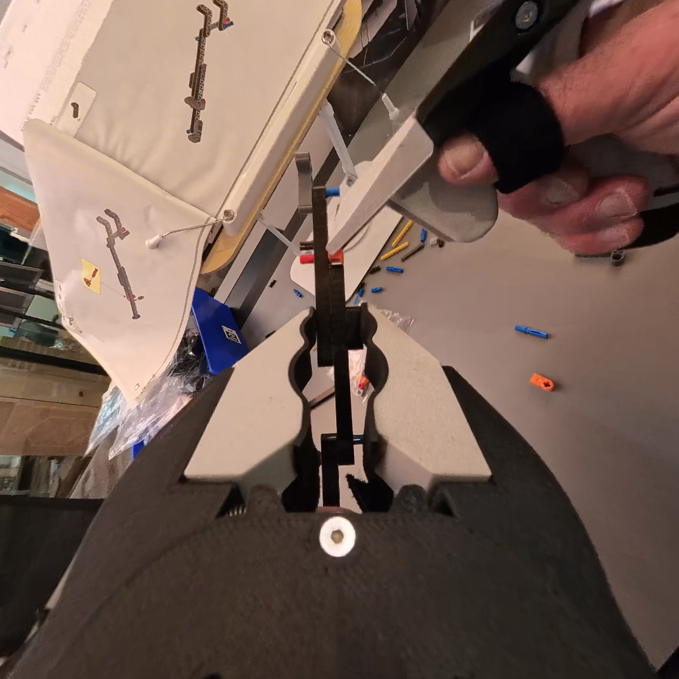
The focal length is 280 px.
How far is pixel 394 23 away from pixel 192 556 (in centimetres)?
67.5

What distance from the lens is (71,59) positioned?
287 millimetres

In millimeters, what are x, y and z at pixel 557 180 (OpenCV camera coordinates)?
(92, -67, 120)

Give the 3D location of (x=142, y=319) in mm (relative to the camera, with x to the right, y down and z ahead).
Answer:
(-246, -25, 356)

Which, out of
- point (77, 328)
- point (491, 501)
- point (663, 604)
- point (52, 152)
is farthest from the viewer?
point (77, 328)

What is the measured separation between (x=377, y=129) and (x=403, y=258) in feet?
0.920

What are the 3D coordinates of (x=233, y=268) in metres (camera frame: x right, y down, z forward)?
(-0.246, -0.165, 0.661)

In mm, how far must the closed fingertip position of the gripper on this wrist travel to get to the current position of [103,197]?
305

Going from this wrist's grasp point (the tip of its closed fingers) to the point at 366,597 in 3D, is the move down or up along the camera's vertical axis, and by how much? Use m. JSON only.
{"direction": "down", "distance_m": 0.054}

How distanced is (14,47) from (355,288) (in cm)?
47.3

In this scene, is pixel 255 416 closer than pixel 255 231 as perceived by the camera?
Yes

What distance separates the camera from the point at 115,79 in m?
0.282

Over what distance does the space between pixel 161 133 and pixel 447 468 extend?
381 mm

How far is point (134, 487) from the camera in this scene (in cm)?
6.0

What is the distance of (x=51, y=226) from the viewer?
1.055 ft

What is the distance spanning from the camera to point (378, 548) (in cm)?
4.8

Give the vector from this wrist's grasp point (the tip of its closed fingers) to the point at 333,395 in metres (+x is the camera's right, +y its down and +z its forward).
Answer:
(-0.008, 0.086, 0.208)

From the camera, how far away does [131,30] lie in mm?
278

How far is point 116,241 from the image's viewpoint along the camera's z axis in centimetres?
31.0

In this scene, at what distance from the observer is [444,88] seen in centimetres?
9.7

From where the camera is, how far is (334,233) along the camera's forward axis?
0.138 metres

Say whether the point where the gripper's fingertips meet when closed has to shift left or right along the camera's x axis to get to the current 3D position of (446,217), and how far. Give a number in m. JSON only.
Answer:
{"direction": "right", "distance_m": 0.048}

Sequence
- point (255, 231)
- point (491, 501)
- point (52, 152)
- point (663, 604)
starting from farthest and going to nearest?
point (255, 231) > point (52, 152) > point (663, 604) > point (491, 501)

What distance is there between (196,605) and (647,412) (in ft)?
0.884

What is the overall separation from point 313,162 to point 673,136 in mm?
588

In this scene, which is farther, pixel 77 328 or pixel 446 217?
pixel 77 328

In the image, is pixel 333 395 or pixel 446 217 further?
pixel 333 395
